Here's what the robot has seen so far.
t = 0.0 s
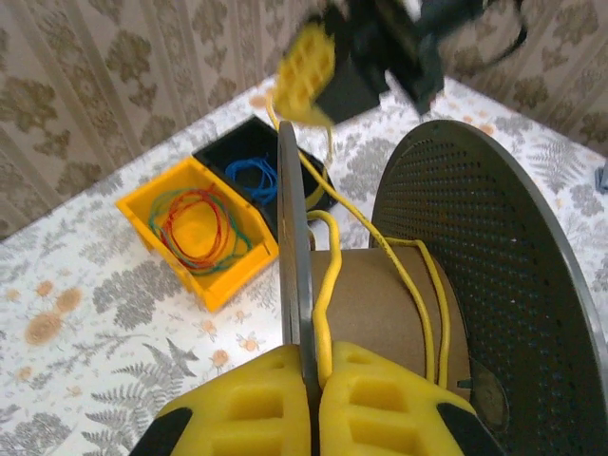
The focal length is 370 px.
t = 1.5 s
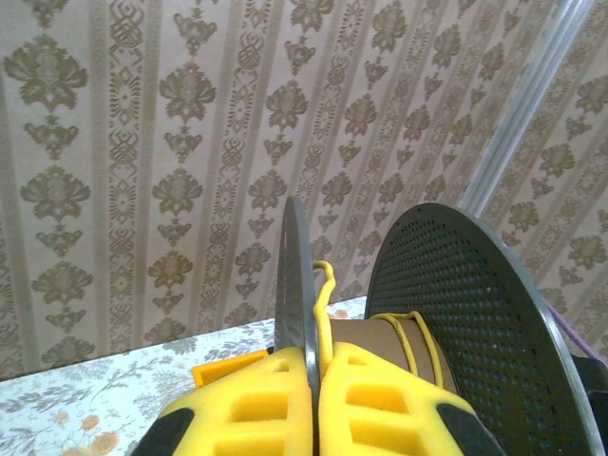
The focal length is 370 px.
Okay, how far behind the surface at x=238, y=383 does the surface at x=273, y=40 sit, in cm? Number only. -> 39.5
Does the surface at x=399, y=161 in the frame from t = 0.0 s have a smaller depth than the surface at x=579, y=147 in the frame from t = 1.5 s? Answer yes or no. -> yes
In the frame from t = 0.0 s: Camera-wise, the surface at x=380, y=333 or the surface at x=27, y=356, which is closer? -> surface at x=380, y=333
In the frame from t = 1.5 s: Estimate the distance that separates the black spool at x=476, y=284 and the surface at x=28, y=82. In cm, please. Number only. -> 44.3
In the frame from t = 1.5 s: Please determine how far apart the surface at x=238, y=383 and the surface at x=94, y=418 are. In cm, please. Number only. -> 56.8
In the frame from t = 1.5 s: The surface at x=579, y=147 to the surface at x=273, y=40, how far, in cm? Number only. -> 64.1
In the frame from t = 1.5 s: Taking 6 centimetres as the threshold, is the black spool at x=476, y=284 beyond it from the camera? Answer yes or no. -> yes
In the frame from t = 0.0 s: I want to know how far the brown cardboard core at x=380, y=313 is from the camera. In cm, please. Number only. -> 12.7
